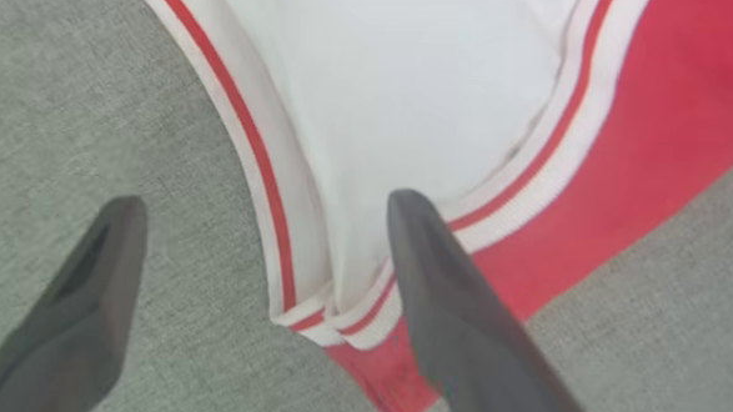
Which sits closer to the camera, the surface at (460,351) or the surface at (137,137), in this frame?
A: the surface at (137,137)
B: the surface at (460,351)
B
Need the farther of the surface at (558,156) and the surface at (682,224) from the camera.
A: the surface at (558,156)
B: the surface at (682,224)
B
how far away is the surface at (231,301) from the camera in this shot
A: 179mm
B: 454mm
C: 285mm
A
Depth-wise, which is further back, the surface at (551,317) or the surface at (125,237)?
A: the surface at (125,237)
B: the surface at (551,317)
B
